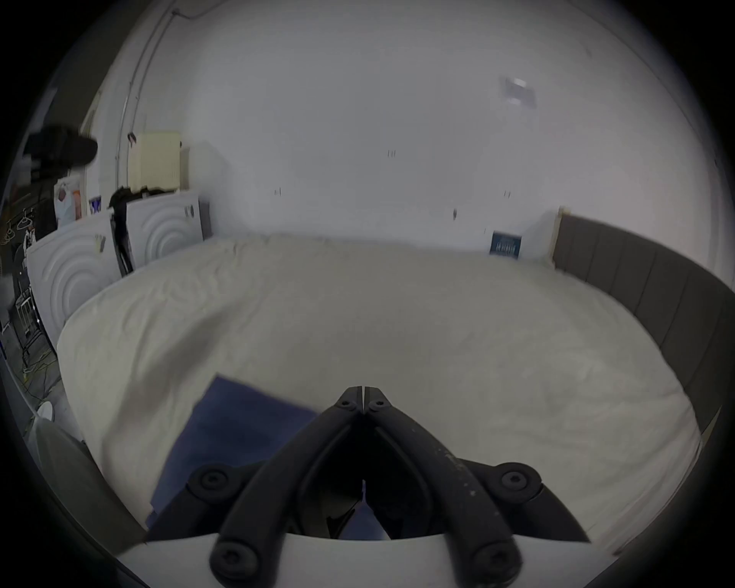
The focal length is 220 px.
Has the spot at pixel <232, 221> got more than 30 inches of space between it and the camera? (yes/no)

Yes

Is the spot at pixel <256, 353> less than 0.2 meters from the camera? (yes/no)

No

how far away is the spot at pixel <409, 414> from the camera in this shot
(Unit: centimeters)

Approx. 23.1 centimeters

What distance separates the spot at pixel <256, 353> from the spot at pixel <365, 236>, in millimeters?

Approx. 933 millimeters

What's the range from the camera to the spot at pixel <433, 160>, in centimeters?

Approx. 90.5 centimeters

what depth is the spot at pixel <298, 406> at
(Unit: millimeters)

Approx. 232 millimeters

